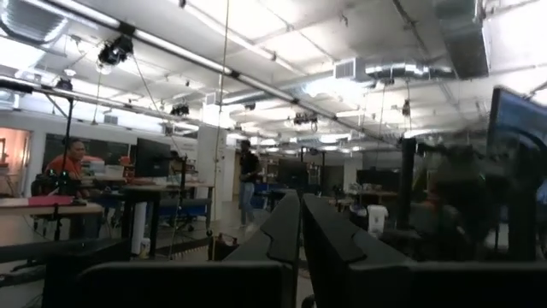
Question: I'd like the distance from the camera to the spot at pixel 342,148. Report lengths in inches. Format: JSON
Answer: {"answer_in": 207.6}

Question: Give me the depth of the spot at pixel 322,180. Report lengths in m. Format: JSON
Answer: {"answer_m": 5.180}

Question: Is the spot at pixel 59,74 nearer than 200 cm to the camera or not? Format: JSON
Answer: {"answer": false}

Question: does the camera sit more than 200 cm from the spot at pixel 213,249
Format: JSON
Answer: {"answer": true}

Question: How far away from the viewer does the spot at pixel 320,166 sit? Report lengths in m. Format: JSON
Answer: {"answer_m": 5.201}

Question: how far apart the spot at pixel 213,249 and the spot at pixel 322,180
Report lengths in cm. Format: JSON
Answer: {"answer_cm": 258.1}

